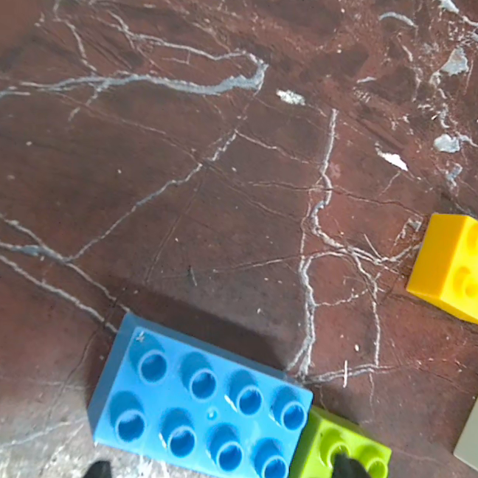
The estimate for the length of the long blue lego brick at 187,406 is 6.6 cm.
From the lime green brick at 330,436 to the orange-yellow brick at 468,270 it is 7.7 cm.
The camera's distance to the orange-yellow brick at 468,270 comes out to 18.3 cm.
